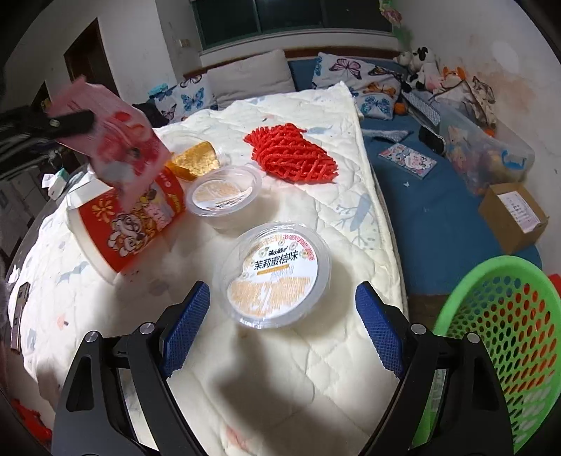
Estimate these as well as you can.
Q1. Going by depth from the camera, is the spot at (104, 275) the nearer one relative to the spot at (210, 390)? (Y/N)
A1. N.

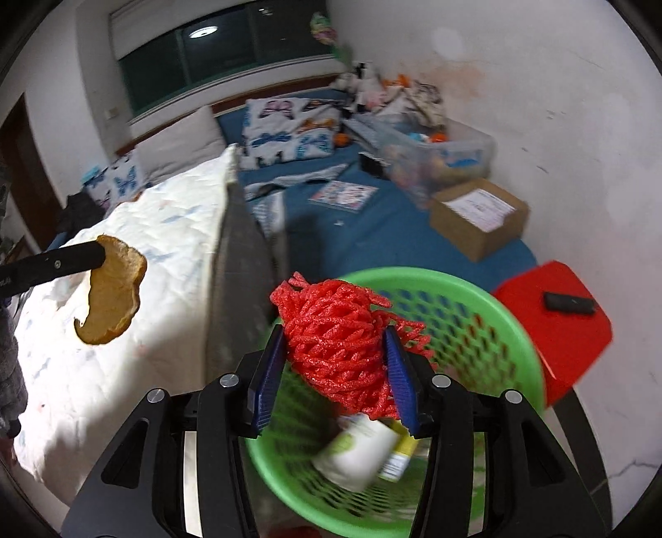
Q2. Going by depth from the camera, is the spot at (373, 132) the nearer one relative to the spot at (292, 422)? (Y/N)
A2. N.

